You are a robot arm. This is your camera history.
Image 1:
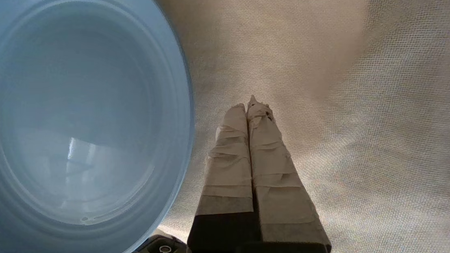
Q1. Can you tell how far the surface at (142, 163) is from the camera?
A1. 165 millimeters

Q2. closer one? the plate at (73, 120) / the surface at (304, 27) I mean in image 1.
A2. the surface at (304, 27)

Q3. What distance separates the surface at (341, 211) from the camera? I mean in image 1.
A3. 130 millimeters

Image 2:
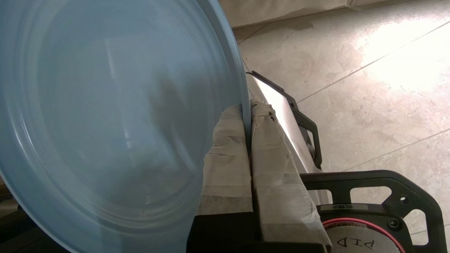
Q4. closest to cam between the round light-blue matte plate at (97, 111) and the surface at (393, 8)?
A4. the round light-blue matte plate at (97, 111)

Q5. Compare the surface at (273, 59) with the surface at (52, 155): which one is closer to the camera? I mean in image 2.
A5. the surface at (52, 155)

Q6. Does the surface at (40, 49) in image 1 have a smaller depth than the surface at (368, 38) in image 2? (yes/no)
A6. yes

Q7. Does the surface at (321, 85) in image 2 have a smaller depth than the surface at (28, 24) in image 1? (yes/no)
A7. no

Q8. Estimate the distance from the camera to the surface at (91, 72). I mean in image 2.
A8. 184 millimeters

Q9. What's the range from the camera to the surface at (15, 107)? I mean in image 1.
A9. 188 millimeters

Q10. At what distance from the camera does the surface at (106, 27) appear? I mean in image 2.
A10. 168 millimeters

